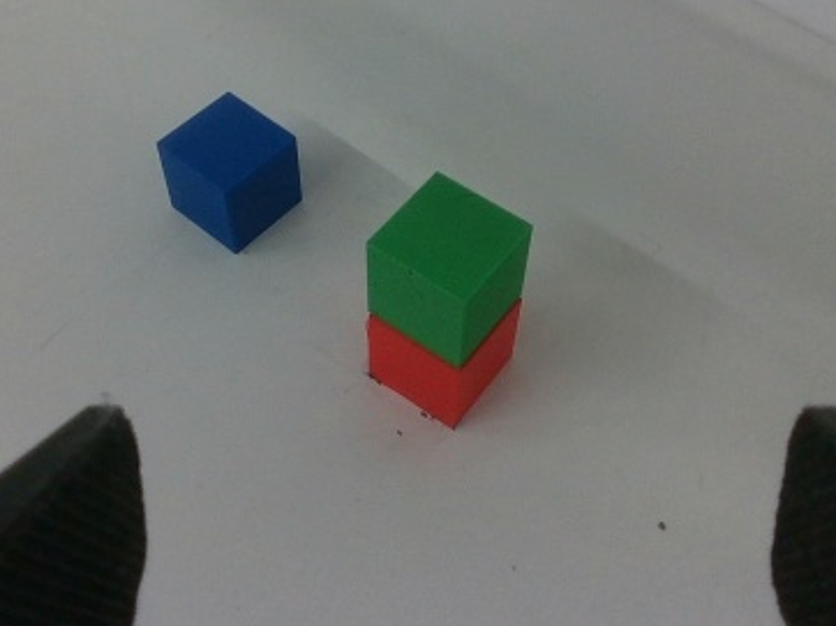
If you edit the photo so the green cube @ column 446, row 252 and the blue cube @ column 232, row 172 trade places, would the blue cube @ column 232, row 172 then be on the left or right of the green cube @ column 446, row 252?
(A) left
(B) right
Answer:
B
To close the gap between the green cube @ column 446, row 252 and the blue cube @ column 232, row 172 by moving only the green cube @ column 446, row 252, which way should the arm slide it in the image, left or right?
(A) right
(B) left
Answer:
B
